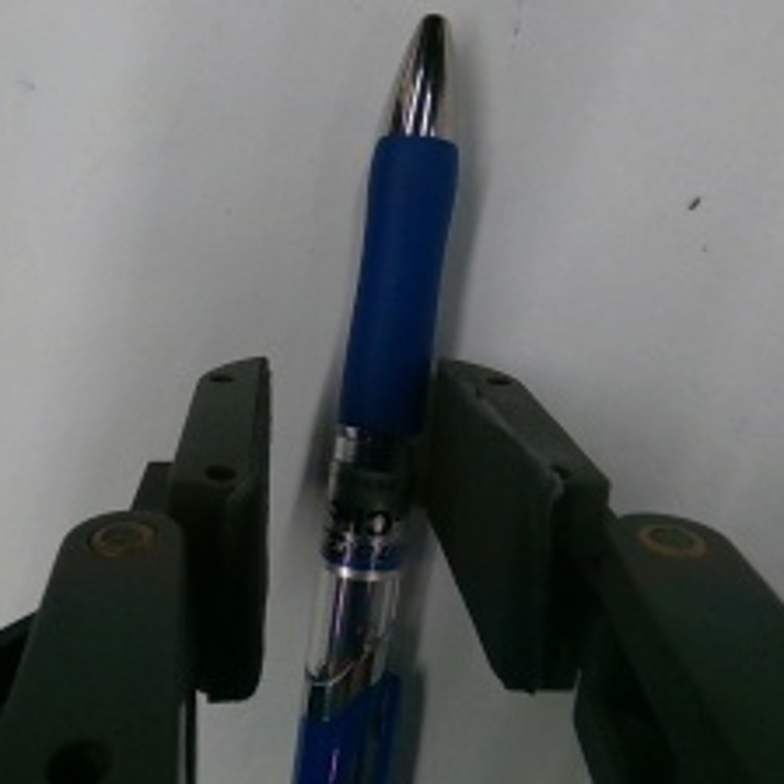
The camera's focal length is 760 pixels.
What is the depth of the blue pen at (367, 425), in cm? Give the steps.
Real size: about 1.0 cm
Opposite edges: (340, 422), (416, 431)
Size in the image = sqrt((416 - 340)^2 + (431 - 422)^2) = 77 px
Distance from the camera = focal length * real size / size in the image = 760 * 1.0 / 77 = 9.9 cm
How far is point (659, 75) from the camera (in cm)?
9.6
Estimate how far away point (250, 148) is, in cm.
11.5
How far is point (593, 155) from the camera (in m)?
0.10
